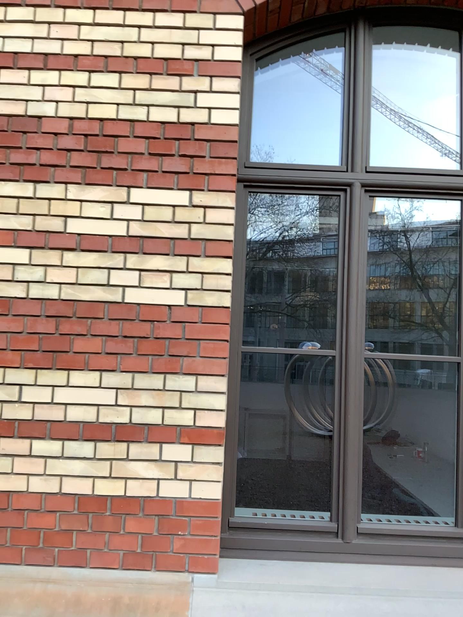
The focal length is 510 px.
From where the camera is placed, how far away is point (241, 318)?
94.2 inches

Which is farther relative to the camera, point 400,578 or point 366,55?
point 366,55

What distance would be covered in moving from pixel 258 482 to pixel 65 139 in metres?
1.96

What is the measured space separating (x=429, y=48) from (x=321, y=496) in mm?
2549

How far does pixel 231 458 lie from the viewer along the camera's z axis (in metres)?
2.44

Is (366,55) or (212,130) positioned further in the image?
(366,55)

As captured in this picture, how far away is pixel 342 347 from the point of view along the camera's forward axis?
233 centimetres

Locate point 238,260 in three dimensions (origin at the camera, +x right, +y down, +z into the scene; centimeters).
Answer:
(4, -19, 238)

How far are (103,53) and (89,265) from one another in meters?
0.92

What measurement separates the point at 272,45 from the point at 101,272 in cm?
142

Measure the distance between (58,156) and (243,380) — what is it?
4.26ft

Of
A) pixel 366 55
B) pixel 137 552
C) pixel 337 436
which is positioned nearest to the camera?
pixel 137 552

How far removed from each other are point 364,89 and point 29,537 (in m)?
2.48

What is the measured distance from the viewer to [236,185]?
7.78 ft

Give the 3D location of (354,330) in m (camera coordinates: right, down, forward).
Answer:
(0.56, 0.13, 2.33)

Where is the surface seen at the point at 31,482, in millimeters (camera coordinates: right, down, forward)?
(-798, 722, 2055)

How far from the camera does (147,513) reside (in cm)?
204

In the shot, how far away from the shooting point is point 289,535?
88.8 inches

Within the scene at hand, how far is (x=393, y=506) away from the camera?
11.7ft

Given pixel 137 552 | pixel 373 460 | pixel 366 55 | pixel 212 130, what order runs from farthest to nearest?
pixel 373 460, pixel 366 55, pixel 212 130, pixel 137 552

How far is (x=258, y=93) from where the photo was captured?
3.28 meters

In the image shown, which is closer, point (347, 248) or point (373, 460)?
point (347, 248)

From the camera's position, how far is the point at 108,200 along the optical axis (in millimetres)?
2150
